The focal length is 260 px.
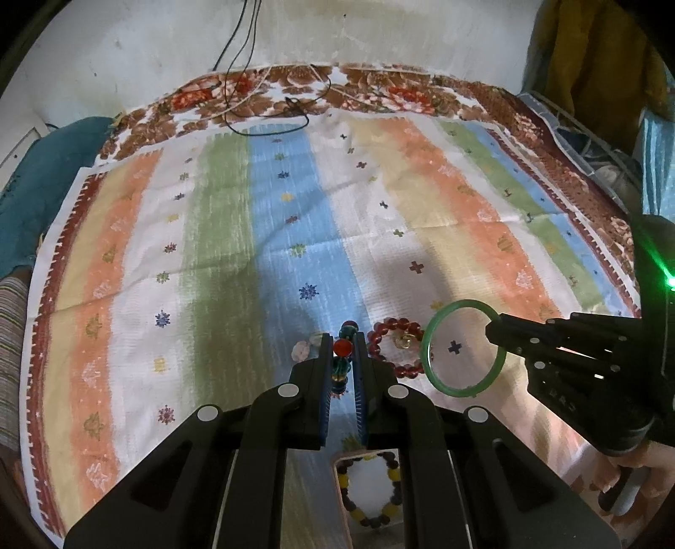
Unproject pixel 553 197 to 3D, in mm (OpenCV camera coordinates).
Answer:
(577, -221, 508)

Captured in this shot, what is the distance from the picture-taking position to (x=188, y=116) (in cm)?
51.9

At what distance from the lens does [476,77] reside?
74.2cm

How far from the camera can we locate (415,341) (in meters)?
0.28

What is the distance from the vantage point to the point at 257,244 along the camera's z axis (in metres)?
0.33

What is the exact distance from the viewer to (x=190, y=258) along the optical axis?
0.31m

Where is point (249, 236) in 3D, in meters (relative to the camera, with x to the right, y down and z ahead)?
(-0.126, -0.058, 0.337)

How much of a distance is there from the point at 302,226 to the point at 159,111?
69.3 cm

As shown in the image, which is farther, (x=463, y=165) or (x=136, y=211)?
(x=463, y=165)

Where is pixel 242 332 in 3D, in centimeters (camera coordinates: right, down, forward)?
(-10.8, 5.9, 26.5)

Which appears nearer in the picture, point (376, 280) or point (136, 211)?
point (376, 280)

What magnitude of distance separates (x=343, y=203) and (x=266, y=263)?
0.484 feet

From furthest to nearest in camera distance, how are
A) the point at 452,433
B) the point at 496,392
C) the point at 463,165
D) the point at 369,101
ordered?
the point at 369,101, the point at 463,165, the point at 496,392, the point at 452,433

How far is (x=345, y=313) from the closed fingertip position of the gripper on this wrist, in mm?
158

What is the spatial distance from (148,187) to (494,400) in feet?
2.15

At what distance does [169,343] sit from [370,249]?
0.28m

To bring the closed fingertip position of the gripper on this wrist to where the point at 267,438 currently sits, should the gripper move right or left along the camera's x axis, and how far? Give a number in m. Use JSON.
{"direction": "left", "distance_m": 0.018}

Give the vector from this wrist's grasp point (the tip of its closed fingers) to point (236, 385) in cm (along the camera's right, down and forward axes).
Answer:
(-10.7, 7.3, 10.0)

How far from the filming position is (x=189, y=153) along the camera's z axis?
0.44 metres

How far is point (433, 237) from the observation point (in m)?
0.36

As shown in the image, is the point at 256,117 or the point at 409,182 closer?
the point at 409,182

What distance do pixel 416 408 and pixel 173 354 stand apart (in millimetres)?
274

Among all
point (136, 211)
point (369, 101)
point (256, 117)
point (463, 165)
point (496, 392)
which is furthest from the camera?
point (369, 101)

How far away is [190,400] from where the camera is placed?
21.3 cm

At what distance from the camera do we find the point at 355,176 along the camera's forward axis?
0.42m

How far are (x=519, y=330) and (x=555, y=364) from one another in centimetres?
4.6

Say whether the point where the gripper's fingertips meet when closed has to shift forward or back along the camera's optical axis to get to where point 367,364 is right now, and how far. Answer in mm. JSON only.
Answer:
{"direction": "back", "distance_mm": 37}
